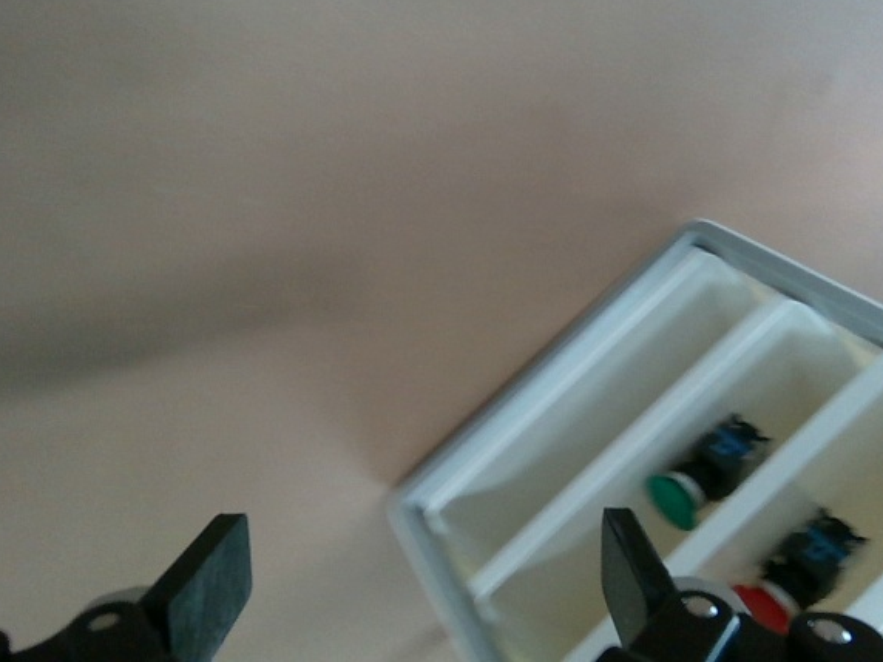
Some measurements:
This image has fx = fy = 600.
* **the green-capped button at (678, 496) depth along approach from the gripper tips:** 19 cm
* **left-right and up-down from the tool axis to the red-capped button at (764, 604):** right by 18 cm, down by 13 cm
* **TCP to the red-capped button at (764, 604) along tool axis:** 16 cm
* **side offset from the jaws to the green-capped button at (678, 496):** right by 14 cm
